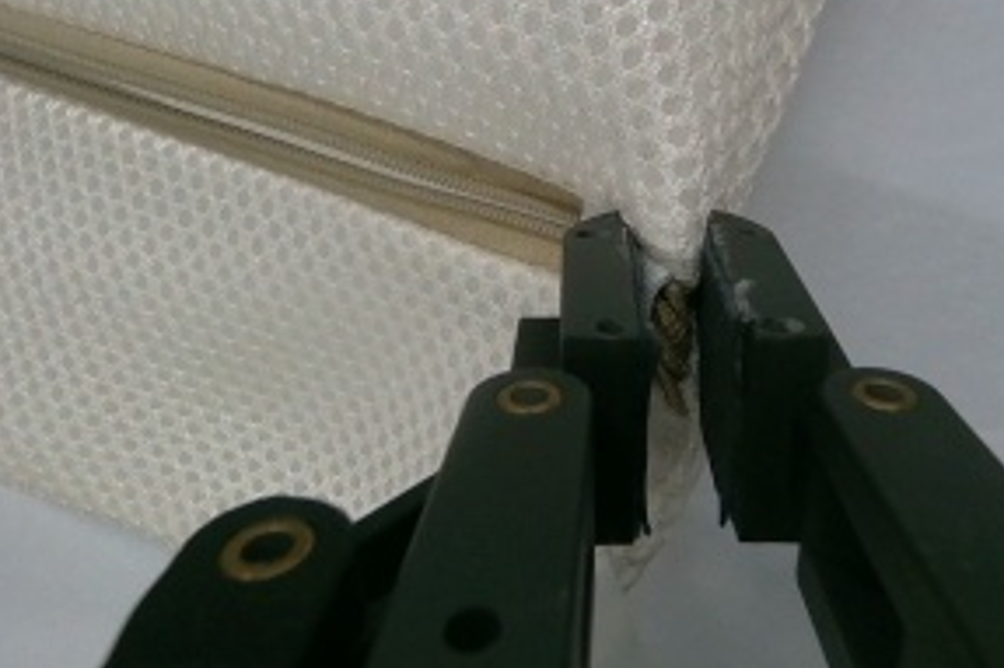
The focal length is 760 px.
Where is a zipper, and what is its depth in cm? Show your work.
Position in the image: (257, 124)
Opposite edges: (210, 147), (236, 75)
Size in pixels = sqrt((236 - 210)^2 + (147 - 75)^2) = 77 px
Physical size: about 1.4 cm
Depth = focal length * physical size / size in pixels = 760 * 1.4 / 77 = 13.8 cm
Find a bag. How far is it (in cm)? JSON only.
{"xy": [281, 68], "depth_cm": 12.5}
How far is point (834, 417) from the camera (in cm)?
6.7
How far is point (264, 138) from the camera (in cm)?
13.3
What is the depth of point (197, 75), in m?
0.135
